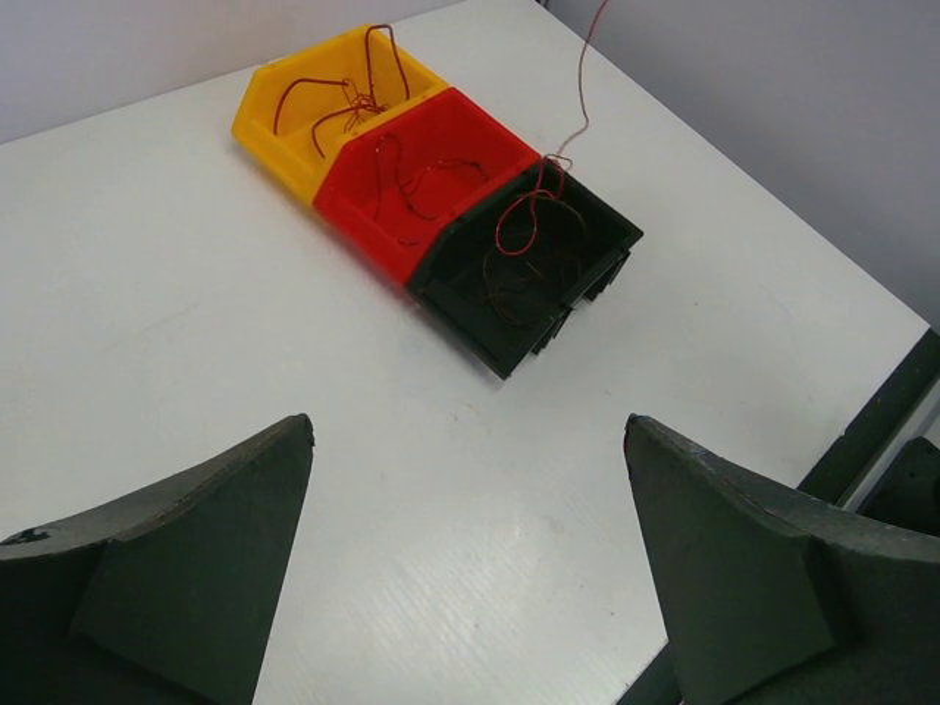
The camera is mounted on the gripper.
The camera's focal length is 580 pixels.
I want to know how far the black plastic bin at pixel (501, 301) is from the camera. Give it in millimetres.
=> 538 mm
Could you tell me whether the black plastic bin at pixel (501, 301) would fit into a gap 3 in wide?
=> no
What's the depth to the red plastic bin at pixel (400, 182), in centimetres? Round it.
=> 57 cm
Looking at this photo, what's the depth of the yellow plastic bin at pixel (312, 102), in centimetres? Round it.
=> 58 cm
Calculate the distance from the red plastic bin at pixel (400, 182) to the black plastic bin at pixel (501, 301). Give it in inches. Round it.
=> 6 in
